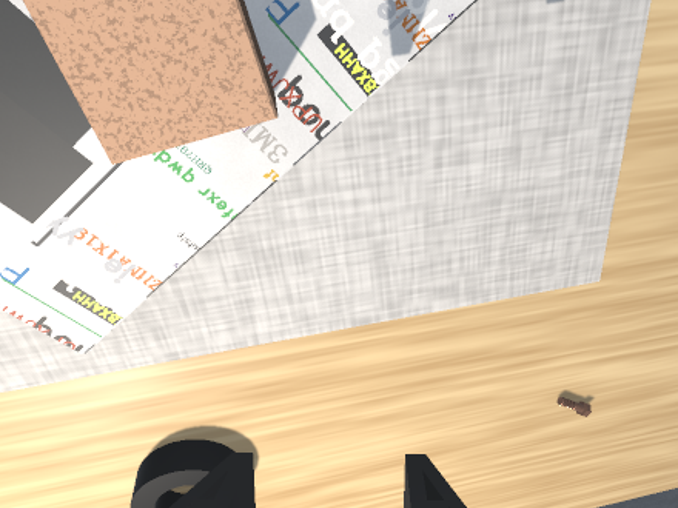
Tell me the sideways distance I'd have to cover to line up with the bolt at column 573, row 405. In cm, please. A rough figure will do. 13cm right
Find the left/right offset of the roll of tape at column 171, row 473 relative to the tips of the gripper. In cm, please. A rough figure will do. 9cm left
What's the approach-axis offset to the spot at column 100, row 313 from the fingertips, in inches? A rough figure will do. 4in
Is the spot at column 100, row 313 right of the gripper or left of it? left
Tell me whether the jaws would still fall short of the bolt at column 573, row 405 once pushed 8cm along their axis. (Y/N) Y
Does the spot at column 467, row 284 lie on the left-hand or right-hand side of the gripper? right
